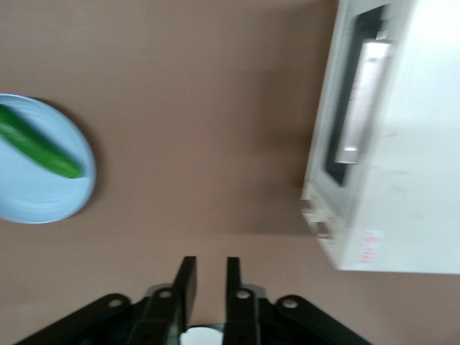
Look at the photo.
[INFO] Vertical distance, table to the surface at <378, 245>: 0.209 m
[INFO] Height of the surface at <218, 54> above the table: 0.000 m
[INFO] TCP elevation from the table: 0.361 m
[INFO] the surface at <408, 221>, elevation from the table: 0.210 m
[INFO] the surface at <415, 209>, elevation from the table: 0.210 m
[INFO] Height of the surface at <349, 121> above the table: 0.187 m
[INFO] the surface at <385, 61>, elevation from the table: 0.191 m
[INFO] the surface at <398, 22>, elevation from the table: 0.188 m
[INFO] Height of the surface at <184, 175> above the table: 0.000 m
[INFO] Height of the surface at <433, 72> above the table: 0.209 m
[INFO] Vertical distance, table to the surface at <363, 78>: 0.189 m
